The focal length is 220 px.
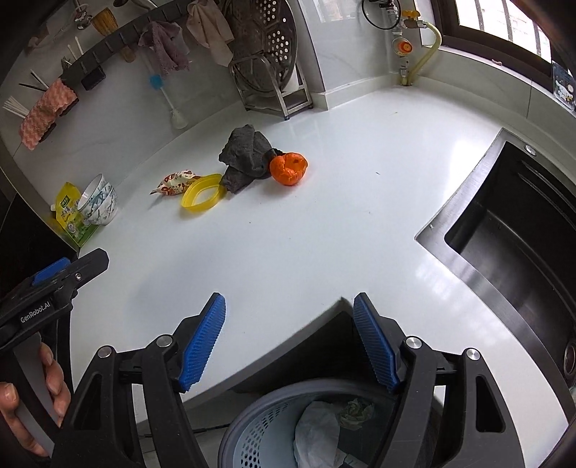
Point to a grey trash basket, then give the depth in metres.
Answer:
(252, 424), 0.207 metres

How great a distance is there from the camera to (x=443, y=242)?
186mm

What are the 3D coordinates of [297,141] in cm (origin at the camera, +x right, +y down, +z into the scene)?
(1.4, -18.4, 36.1)

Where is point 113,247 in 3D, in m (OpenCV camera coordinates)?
(-0.371, 0.003, 0.359)

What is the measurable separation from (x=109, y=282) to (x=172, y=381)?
374 millimetres

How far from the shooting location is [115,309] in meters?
0.257

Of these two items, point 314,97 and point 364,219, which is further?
point 314,97

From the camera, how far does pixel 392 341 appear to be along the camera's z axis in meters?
0.073

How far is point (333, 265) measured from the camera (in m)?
0.208

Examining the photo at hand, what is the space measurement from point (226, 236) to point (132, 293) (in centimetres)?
17.6

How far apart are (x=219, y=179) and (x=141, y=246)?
0.180 metres

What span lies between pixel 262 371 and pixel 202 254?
0.535 ft

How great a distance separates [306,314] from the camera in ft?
0.618

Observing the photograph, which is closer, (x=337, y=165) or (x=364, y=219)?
(x=364, y=219)

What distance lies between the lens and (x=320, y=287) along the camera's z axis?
19.9 cm

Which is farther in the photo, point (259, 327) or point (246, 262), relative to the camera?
point (246, 262)

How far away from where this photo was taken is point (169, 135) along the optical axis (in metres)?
0.492

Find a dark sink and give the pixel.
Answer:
(511, 244)

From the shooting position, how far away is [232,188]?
30.6cm
